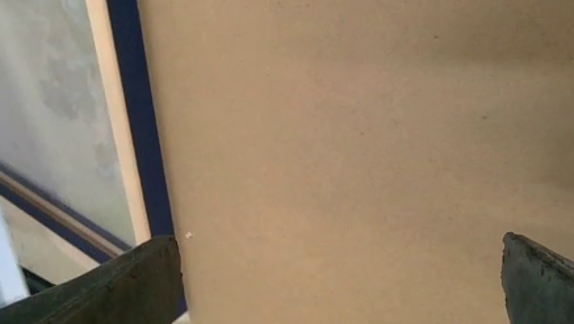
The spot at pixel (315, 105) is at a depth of 0.21 m.
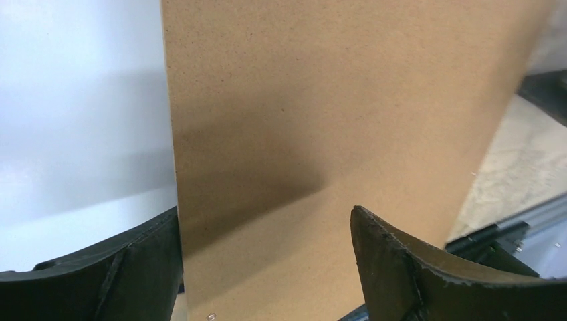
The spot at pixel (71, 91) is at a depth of 0.13 m.
